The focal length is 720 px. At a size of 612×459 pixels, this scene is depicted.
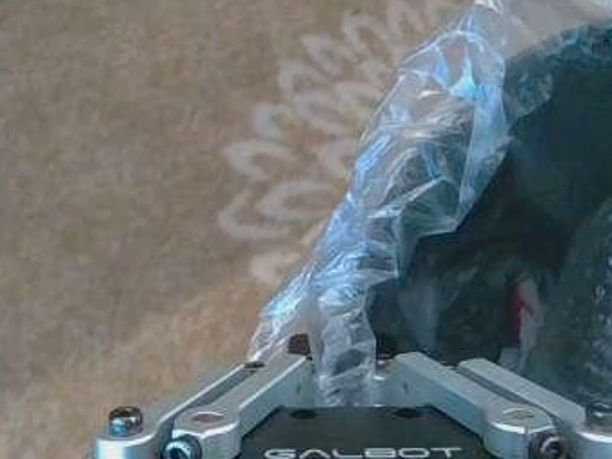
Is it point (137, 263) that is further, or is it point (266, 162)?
point (266, 162)

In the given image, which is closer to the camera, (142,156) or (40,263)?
(40,263)

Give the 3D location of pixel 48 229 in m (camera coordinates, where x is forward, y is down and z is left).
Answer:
(0.521, 0.000, 0.188)

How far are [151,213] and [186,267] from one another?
0.05m

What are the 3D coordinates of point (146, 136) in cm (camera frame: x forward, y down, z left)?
(56.5, -7.4, 12.7)

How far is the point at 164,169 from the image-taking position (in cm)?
55.5

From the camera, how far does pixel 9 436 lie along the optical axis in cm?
45.8

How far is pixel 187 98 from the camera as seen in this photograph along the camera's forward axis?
586 millimetres

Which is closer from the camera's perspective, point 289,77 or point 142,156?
point 142,156

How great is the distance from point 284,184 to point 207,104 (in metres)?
0.10

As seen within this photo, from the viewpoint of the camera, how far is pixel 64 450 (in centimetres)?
45.9

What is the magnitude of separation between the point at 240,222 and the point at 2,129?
201 millimetres

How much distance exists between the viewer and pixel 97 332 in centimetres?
49.4

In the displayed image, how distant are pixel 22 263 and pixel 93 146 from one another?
10.8cm

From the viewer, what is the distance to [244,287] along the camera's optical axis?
522 mm

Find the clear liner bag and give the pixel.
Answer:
(445, 146)

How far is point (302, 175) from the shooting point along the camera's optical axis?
56.9cm

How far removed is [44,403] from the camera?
0.47 meters
